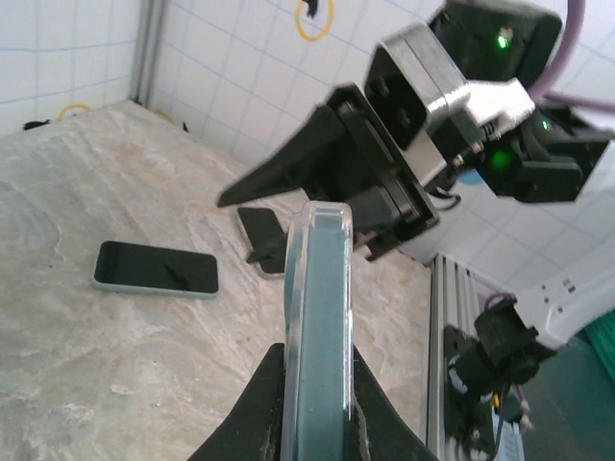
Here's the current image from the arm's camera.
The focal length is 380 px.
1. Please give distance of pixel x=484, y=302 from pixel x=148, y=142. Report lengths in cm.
71.8 centimetres.
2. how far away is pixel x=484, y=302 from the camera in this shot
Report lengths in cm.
75.3 centimetres.
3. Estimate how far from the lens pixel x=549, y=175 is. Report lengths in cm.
26.0 centimetres.
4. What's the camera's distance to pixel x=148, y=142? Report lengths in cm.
68.3 centimetres.
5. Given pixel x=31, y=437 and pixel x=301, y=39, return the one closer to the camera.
Pixel x=31, y=437.
